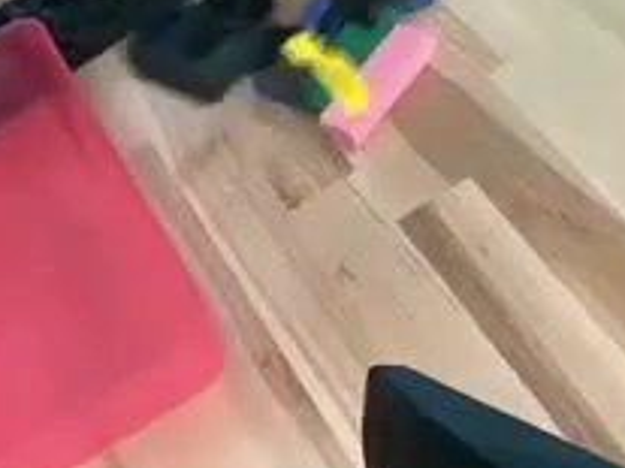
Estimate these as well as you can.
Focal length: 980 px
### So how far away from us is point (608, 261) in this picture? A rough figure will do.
Estimated at 0.51 m.

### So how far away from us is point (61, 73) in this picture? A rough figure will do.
Estimated at 0.58 m.

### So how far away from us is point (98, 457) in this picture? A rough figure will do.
Estimated at 0.51 m.

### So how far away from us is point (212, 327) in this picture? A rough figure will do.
Estimated at 0.51 m.

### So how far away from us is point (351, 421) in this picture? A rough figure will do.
Estimated at 0.50 m.

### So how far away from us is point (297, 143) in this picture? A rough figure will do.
Estimated at 0.58 m.

